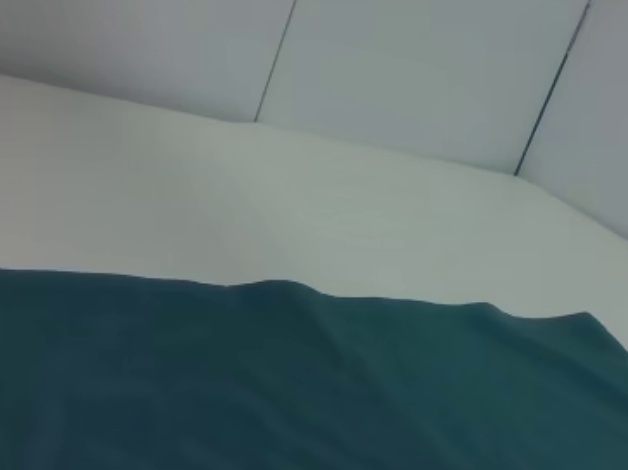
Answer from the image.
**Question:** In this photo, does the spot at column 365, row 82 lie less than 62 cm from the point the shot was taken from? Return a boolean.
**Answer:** false

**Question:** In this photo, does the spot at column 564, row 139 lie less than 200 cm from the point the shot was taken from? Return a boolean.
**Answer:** true

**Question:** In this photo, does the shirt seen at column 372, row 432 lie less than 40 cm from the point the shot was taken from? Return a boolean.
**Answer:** false

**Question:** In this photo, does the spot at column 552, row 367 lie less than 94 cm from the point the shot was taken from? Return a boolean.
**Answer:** true

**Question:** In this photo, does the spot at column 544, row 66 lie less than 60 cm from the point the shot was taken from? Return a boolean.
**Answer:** false

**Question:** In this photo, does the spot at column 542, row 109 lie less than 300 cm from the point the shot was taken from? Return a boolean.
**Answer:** true

